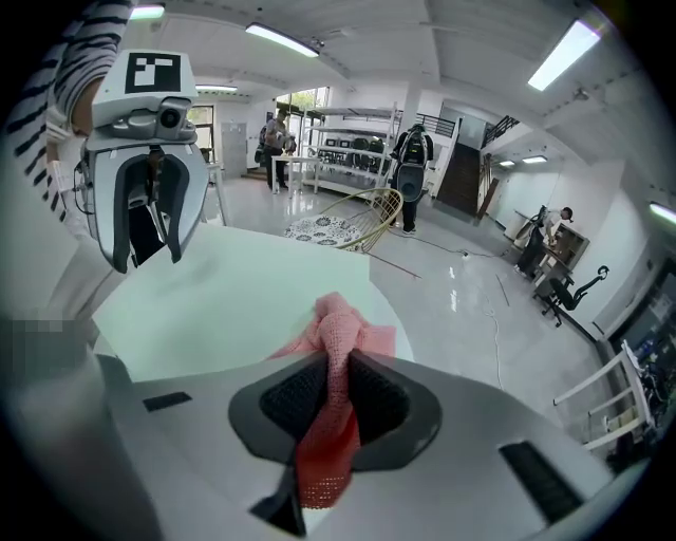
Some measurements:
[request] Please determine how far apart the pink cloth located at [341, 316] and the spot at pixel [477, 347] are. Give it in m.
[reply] about 1.42 metres
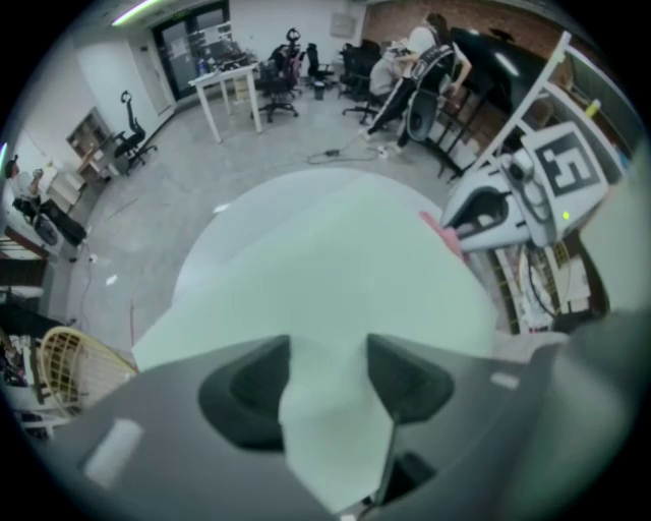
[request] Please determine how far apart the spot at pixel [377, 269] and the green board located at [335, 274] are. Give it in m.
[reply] about 0.04 metres
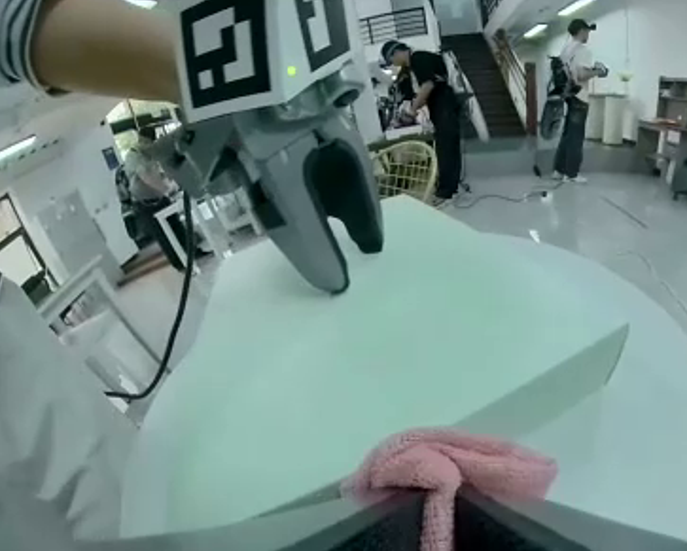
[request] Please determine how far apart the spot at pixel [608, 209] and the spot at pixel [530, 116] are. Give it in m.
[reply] about 3.61 metres
